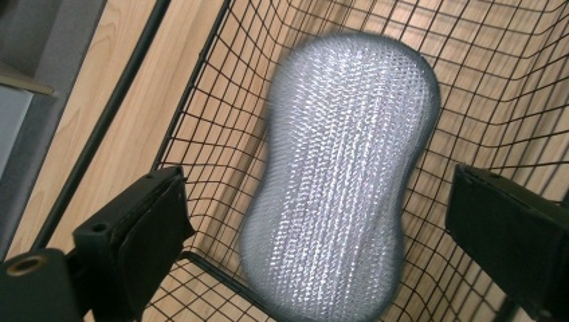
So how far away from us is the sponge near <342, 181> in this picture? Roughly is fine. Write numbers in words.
Sixteen centimetres
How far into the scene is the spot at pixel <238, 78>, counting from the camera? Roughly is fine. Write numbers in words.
Twenty-one centimetres
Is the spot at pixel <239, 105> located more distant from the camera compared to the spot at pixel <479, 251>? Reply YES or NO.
YES
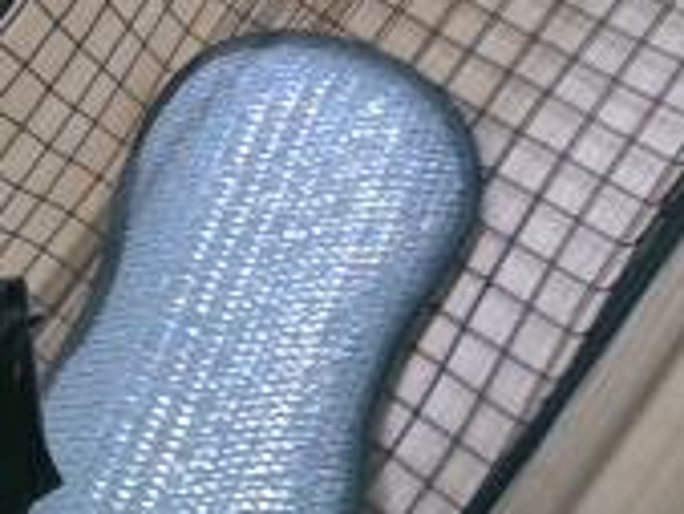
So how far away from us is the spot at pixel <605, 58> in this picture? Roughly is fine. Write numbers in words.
Twenty-four centimetres
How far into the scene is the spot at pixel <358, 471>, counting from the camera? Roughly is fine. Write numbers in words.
Twenty-one centimetres
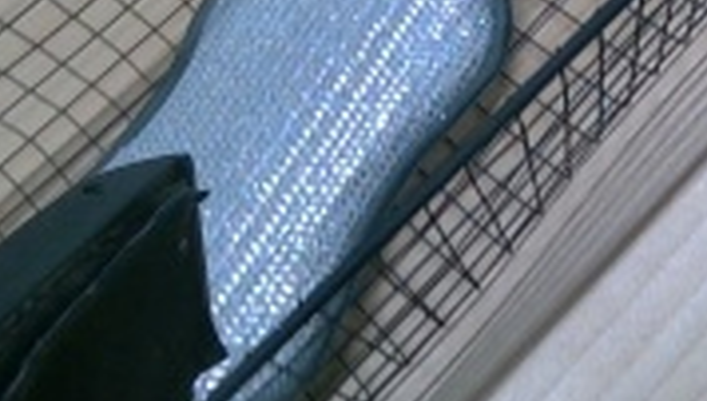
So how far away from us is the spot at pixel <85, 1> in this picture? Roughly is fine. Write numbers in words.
Thirty-two centimetres
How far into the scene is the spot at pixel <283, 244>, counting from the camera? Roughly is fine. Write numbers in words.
Twenty-three centimetres
